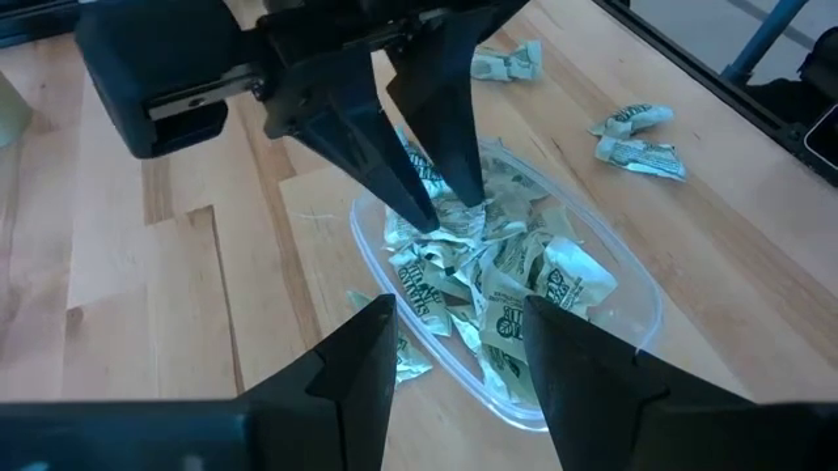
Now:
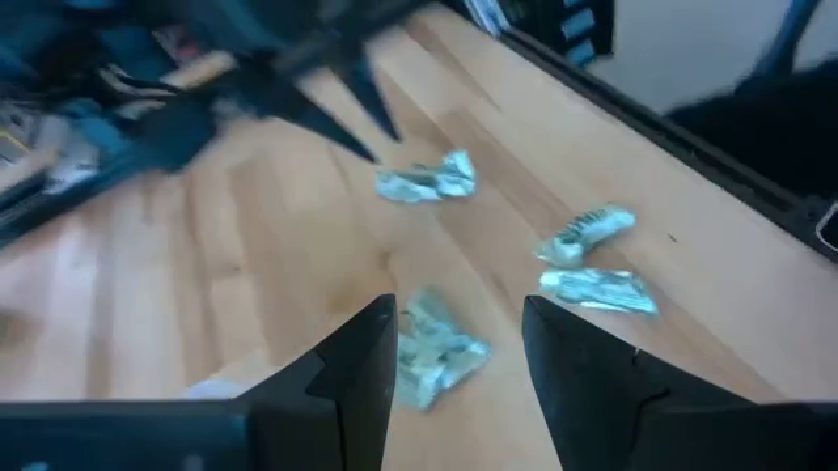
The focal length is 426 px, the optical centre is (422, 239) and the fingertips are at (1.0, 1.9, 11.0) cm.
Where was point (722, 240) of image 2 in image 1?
[733, 142]
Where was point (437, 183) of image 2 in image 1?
[510, 65]
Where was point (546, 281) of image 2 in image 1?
[600, 148]
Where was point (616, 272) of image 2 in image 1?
[659, 145]
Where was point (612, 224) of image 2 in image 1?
[655, 115]
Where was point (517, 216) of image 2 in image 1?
[573, 103]
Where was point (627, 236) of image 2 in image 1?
[663, 128]
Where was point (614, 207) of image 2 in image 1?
[657, 104]
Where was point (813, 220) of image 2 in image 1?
[800, 137]
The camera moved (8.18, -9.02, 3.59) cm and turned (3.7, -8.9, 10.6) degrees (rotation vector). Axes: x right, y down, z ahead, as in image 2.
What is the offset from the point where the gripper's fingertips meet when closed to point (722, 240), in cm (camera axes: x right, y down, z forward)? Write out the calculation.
Match in image 1: (733, 142)
Lens distortion: small
Without the rotation = (733, 142) rotated by (-3.7, 8.9, -10.6) degrees = (816, 91)
Parallax in y = 91 − 240 = -149 px
Pixels from centre = 91 − 239 = -148 px
Depth = (focal length × move down − pixels from centre × move ahead) ÷ parallax = (426 × (-9.02) − (-148) × 3.59) ÷ (-149) = (-3842.52 − (-531.32)) ÷ (-149) = -3311.2 ÷ (-149) = 22.2 cm
Right of the camera ≈ 15.8 cm
Down from the camera ≈ 0.0 cm
From the fingertips = (right, down, depth) − fingertips = (15.8, 0.0, 22.2) − (1.0, 1.9, 11.0) = (14.8, -1.9, 11.2) cm
Between the fingers? no
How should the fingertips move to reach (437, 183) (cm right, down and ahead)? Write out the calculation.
Match in image 1: (510, 65)
Lens distortion: small
Without the rotation = (510, 65) rotated by (-3.7, 8.9, -10.6) degrees = (546, 71)
Parallax in y = 71 − 183 = -112 px
Pixels from centre = 71 − 239 = -168 px
Depth = (focal length × move down − pixels from centre × move ahead) ÷ parallax = (426 × (-9.02) − (-168) × 3.59) ÷ (-112) = (-3842.52 − (-603.12)) ÷ (-112) = -3239.4 ÷ (-112) = 28.9 cm
Right of the camera = (x − centre x) × depth ÷ focal length = (437 − 422) × 28.9 ÷ 426 = 1.0 cm
Down from the camera = (y − centre y) × depth ÷ focal length = (183 − 239) × 28.9 ÷ 426 = -3.8 cm
From the fingertips = (right, down, depth) − fingertips = (1.0, -3.8, 28.9) − (1.0, 1.9, 11.0) = (0.0, -5.7, 17.9) cm
Between the fingers? no
